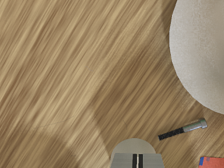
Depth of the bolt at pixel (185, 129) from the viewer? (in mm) 238 millimetres.
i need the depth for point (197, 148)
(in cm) 25.3 centimetres.
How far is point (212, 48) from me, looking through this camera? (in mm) 222 millimetres.
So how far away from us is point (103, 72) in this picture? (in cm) 24.1 centimetres.
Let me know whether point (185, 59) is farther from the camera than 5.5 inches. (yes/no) Yes.
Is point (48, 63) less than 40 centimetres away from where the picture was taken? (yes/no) Yes.
